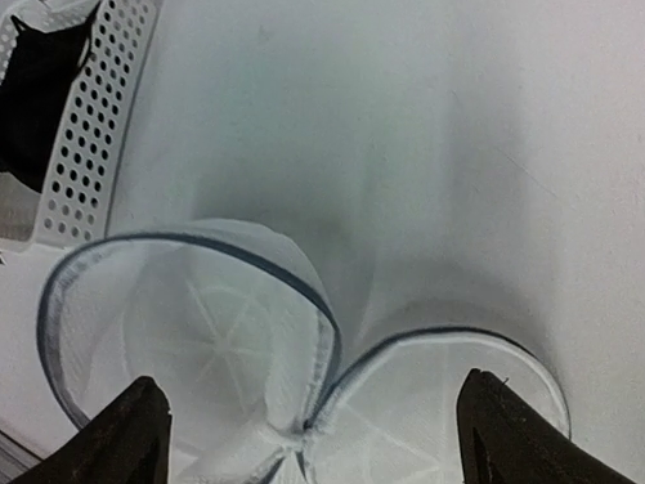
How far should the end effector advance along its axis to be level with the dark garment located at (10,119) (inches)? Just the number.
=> 10.2
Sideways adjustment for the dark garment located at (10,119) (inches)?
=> 10.6 to the left
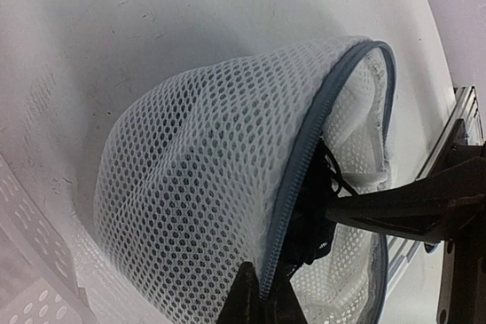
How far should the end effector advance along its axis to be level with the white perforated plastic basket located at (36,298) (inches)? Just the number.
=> 0.4
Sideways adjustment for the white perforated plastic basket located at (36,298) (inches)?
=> 5.8 to the left
